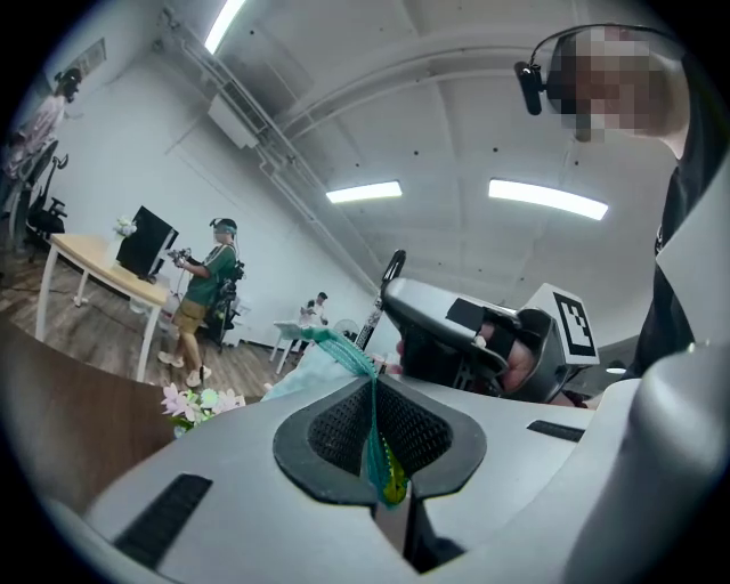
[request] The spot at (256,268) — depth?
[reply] 284.0 cm
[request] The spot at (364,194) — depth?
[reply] 211.1 cm
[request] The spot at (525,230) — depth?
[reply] 233.3 cm
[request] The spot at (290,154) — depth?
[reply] 212.3 cm
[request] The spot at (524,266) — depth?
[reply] 305.9 cm
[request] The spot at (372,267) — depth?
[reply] 579.3 cm
